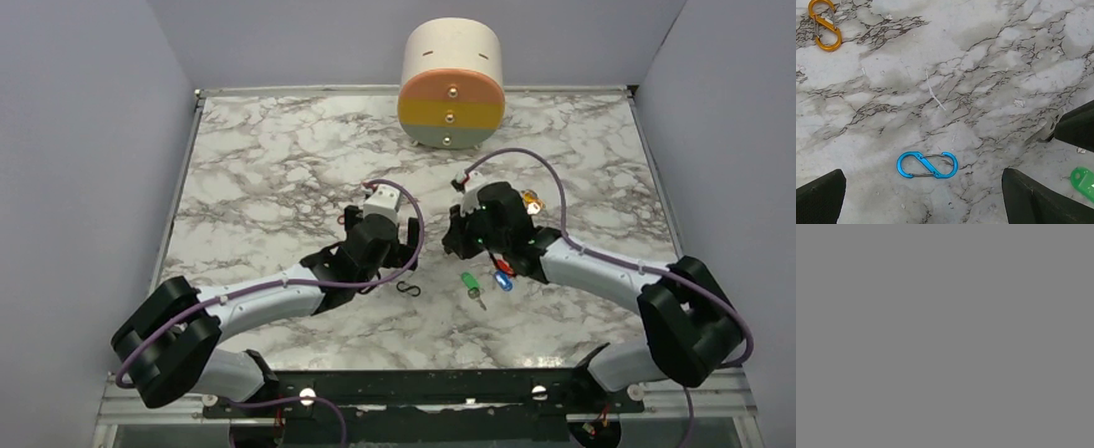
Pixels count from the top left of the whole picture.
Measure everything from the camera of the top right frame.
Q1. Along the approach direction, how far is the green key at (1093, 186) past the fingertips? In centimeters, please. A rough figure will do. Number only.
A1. 5

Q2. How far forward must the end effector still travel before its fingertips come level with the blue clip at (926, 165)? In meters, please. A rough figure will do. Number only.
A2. 0.05

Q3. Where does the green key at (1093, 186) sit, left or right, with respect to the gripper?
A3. right

